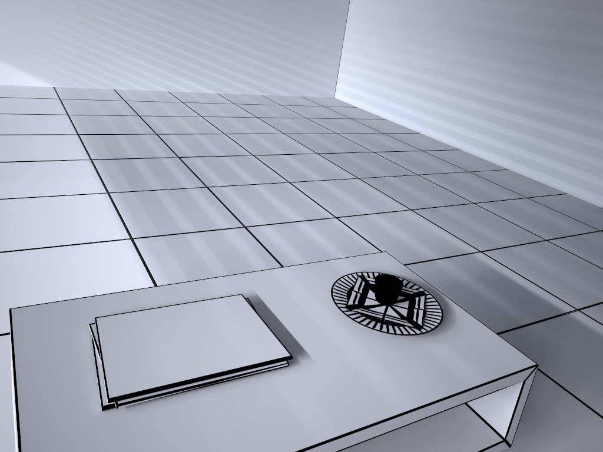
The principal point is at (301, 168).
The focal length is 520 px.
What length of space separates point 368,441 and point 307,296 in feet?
1.34

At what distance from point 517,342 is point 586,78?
283 cm

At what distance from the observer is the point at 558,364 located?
204cm

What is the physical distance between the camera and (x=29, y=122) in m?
4.11

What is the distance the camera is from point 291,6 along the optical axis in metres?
6.45

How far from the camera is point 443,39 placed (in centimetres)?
545

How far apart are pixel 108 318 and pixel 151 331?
12cm

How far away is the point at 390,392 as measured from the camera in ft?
3.91

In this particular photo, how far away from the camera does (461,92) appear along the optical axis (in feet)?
17.3

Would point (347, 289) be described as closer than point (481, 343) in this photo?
No

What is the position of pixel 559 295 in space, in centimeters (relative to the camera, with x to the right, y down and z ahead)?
(129, 63, 259)

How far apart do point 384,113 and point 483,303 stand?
4.12m

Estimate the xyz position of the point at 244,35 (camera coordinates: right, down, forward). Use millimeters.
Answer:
(-687, -1612, 6272)

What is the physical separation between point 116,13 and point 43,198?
3.26m

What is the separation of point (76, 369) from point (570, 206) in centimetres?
385

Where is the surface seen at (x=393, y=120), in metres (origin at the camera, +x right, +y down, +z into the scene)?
(1.09, -0.57, 6.18)

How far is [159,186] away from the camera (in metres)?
3.22

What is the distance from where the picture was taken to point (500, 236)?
3220mm

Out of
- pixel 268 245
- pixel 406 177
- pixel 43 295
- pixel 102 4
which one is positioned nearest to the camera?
pixel 43 295

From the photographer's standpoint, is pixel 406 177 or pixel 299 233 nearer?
pixel 299 233

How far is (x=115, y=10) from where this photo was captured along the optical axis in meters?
5.47

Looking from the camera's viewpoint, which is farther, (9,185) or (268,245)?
(9,185)

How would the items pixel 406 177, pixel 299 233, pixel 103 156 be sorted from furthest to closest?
pixel 406 177
pixel 103 156
pixel 299 233
